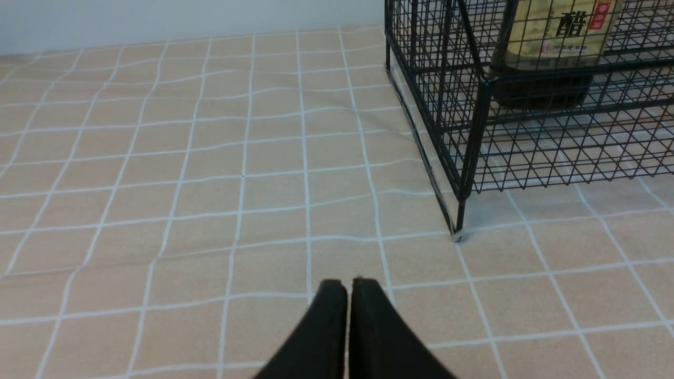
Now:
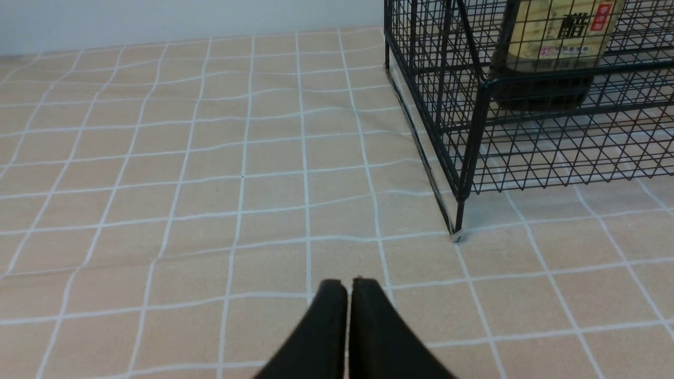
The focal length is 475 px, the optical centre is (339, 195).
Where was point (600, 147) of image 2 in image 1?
[602, 146]
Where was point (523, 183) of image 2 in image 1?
[524, 182]
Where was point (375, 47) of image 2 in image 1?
[376, 47]
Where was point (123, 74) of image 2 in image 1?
[123, 73]
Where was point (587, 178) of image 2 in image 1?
[589, 177]
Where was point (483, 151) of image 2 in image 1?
[484, 151]
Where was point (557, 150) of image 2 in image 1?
[558, 149]
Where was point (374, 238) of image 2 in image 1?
[374, 238]
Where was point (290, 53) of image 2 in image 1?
[290, 53]
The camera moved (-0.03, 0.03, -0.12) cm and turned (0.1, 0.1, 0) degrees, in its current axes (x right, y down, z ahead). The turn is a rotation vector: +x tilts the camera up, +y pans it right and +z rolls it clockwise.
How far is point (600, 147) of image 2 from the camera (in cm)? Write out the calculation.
Same point in image 1: (602, 146)
Lens distortion: small
Without the rotation = (602, 146) rotated by (-0.1, -0.1, 0) degrees = (601, 147)
Parallax in x = 601 - 600 = 1 px, too small to triangulate
Estimated depth ≈ 36.9 cm
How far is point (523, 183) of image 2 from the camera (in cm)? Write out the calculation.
Same point in image 1: (524, 182)
Lens distortion: small
Without the rotation = (524, 182) rotated by (-0.1, -0.1, 0) degrees = (523, 183)
Parallax in x = 523 - 523 = 0 px, too small to triangulate
Estimated depth ≈ 35.0 cm
